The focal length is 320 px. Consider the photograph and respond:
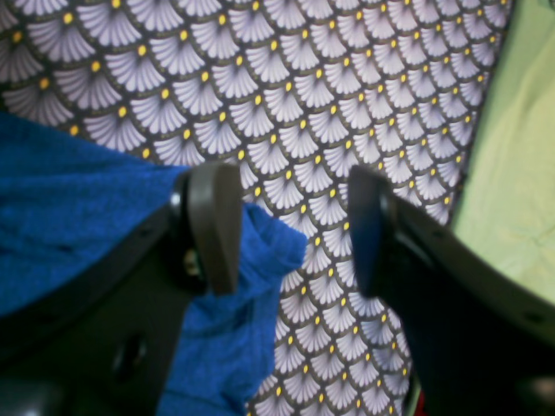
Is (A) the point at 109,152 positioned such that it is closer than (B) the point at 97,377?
No

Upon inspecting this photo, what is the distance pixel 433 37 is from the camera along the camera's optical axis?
0.27m

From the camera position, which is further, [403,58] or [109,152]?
[403,58]

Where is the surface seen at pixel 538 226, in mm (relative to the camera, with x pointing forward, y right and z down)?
(331, 286, 20)

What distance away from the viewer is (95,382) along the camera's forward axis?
62 mm

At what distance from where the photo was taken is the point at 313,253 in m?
0.25

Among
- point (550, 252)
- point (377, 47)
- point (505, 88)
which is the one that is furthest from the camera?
point (550, 252)

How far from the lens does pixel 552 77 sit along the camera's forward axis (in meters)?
0.32

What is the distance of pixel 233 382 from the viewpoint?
0.22m

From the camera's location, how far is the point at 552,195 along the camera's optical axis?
1.102 ft

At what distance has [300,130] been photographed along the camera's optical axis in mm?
234

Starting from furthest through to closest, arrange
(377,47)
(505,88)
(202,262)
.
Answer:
(505,88), (377,47), (202,262)

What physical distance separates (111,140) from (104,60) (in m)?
0.05

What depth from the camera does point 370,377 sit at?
271mm

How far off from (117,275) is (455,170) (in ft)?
0.99

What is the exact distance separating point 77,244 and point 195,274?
126 mm

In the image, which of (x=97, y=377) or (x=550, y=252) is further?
(x=550, y=252)

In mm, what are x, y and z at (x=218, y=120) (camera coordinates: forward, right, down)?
(214, -39, -59)

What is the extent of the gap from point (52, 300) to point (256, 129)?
17.7cm

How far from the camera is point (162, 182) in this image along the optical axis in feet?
0.64

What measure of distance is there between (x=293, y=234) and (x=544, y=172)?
306 millimetres

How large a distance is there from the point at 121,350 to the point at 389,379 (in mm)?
275

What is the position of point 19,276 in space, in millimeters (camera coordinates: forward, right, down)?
(176, -138, 37)
